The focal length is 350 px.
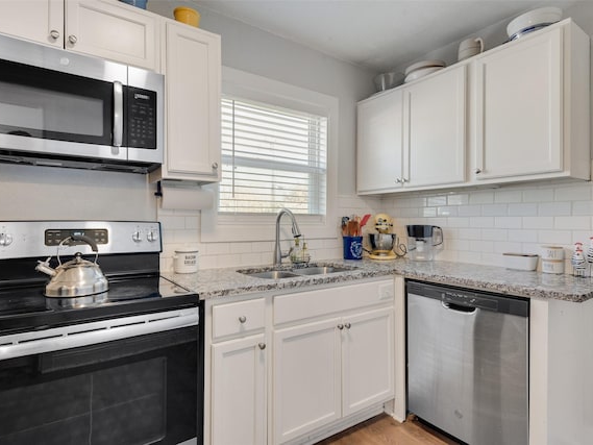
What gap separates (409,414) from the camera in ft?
6.92

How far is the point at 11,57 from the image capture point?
1.25 meters

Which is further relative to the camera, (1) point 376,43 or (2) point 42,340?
(1) point 376,43

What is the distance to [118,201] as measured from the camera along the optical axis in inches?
70.3

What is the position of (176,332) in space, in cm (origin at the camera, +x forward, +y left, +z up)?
(131, 46, -42)

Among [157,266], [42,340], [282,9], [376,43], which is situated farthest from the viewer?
[376,43]

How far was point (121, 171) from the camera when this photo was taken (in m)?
1.77

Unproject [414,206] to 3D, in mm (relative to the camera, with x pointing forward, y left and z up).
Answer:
(2808, -933, 125)

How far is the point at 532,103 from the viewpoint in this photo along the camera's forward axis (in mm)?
1851

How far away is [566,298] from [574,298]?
3 centimetres

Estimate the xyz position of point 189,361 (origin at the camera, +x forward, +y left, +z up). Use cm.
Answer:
(134, 42, -54)

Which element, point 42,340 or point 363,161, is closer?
point 42,340

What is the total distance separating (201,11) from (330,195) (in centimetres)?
148

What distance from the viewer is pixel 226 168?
87.8 inches

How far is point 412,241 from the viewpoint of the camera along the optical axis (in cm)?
269

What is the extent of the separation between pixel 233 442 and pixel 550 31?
247 centimetres

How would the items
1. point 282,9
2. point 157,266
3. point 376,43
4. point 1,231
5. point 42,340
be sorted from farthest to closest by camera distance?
point 376,43
point 282,9
point 157,266
point 1,231
point 42,340

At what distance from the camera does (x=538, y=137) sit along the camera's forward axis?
6.00 feet

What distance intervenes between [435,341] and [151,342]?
57.4 inches

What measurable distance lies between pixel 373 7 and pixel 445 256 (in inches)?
67.9

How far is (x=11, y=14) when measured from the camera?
50.6 inches

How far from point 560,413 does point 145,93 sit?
234cm

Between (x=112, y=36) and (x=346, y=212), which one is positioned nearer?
(x=112, y=36)
